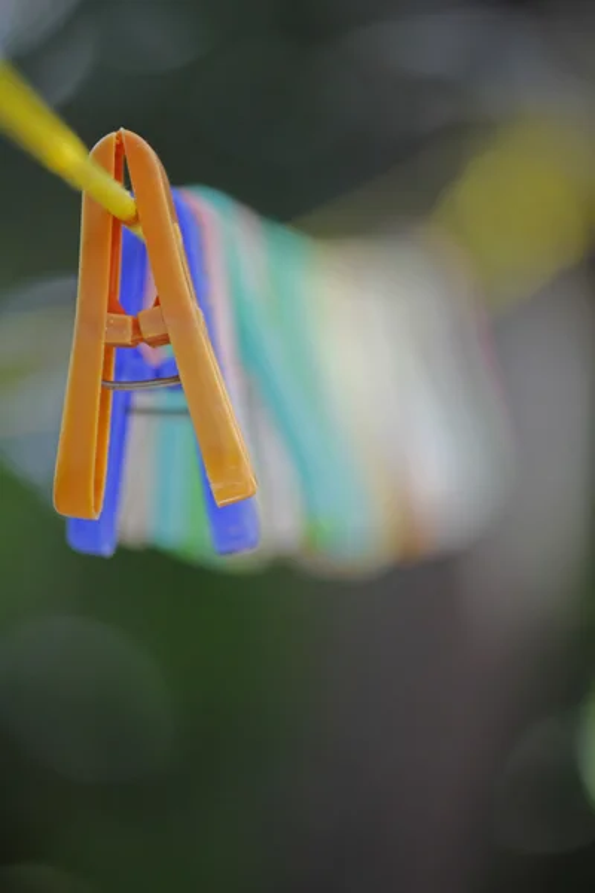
Measured from the camera, the plastic clothespin seen at <134, 331> is 8.8 inches away.
The blue clothespin seen at <136, 368> sits 9.3 inches from the camera.
The picture puts the spot at pixel <464, 219> at a depth of 10.4 inches.
The spot at pixel <256, 636> lies at roughly 10.6 inches from the camera.
